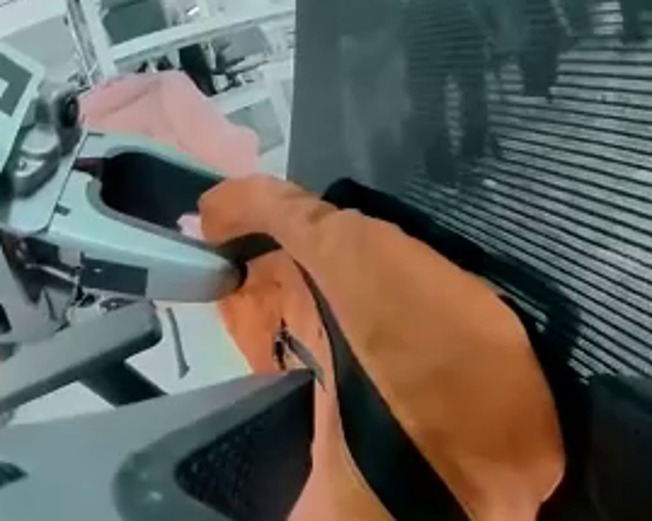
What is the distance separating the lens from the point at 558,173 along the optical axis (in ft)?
0.478

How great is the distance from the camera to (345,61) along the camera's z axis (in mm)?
279

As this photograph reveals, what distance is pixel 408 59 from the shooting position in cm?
21.8

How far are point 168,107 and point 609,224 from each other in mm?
1638

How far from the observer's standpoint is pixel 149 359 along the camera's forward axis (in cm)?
146.4

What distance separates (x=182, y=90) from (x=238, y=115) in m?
0.489

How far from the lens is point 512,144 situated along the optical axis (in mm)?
166

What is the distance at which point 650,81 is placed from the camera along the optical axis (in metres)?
0.094

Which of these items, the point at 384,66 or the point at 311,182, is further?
the point at 311,182

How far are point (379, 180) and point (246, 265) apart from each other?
0.409ft

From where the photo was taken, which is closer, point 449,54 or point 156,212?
point 449,54

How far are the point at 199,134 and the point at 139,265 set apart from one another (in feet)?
4.520

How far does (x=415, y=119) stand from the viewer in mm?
224

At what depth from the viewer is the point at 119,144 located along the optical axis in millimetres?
222

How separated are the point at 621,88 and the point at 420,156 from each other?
13.5cm

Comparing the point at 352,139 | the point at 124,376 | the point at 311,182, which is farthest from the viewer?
the point at 124,376

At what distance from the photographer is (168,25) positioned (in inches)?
57.61

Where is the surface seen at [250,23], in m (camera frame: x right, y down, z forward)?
(-0.430, -1.135, 1.619)

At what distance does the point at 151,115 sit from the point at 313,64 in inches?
53.11

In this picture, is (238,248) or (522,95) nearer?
(522,95)

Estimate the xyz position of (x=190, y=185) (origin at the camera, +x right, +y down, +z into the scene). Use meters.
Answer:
(-0.088, -0.046, 0.237)

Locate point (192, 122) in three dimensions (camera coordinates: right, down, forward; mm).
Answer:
(-551, -527, 1424)

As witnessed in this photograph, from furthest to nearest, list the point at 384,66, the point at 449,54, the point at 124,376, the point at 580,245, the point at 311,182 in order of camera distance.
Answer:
the point at 124,376 > the point at 311,182 > the point at 384,66 > the point at 449,54 > the point at 580,245
